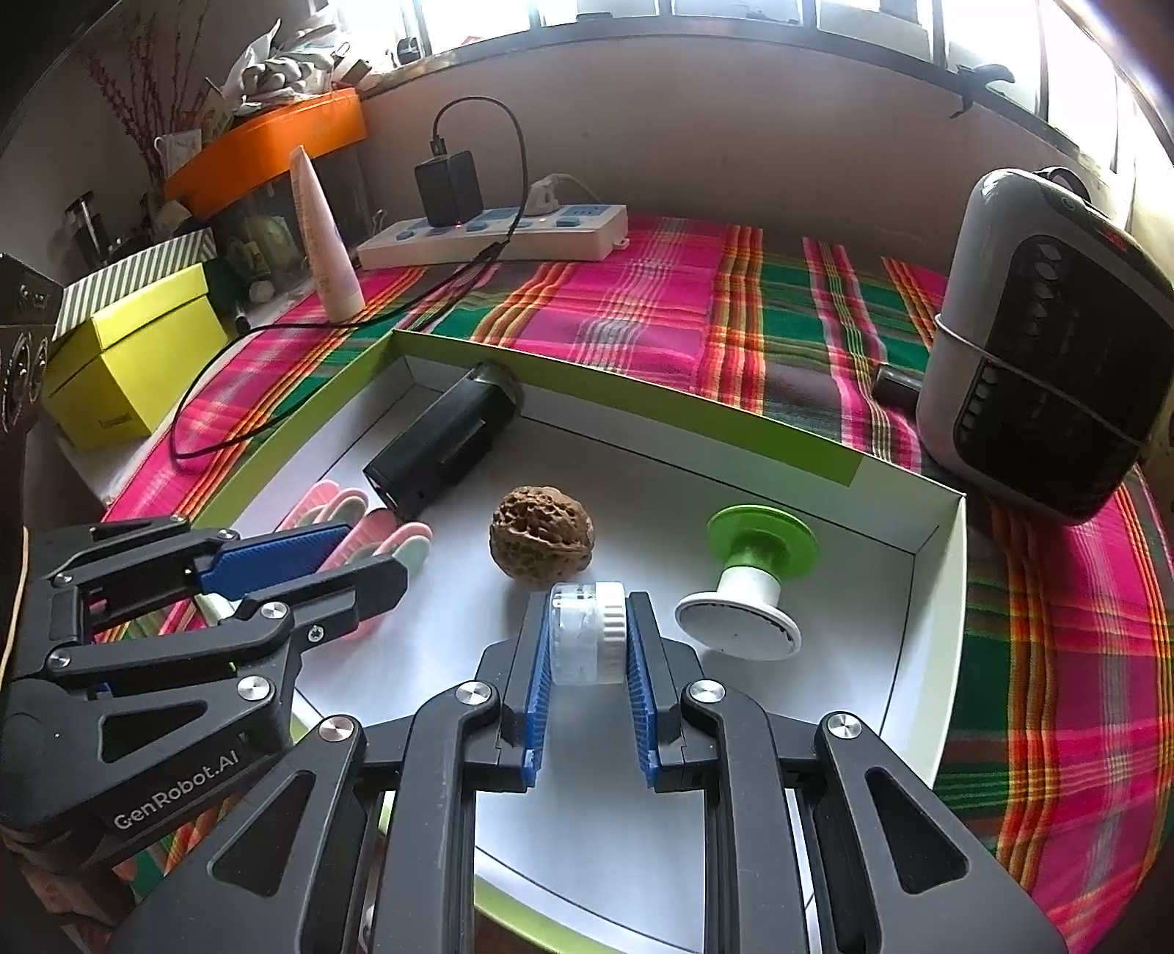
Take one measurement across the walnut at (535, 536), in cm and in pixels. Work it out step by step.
Actual size ≈ 3.0 cm
Edge pixels: (489, 536), (593, 536)
Size in the image = 593 - 489 = 104 px
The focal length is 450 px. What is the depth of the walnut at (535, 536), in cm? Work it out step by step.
Depth = focal length * actual size / size in the image = 450 * 3.0 / 104 = 13.0 cm
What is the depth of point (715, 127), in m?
0.31
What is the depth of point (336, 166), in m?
0.37
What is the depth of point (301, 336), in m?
0.29
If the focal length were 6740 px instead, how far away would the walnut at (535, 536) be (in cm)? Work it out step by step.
Depth = focal length * actual size / size in the image = 6740 * 3.0 / 104 = 194.4 cm
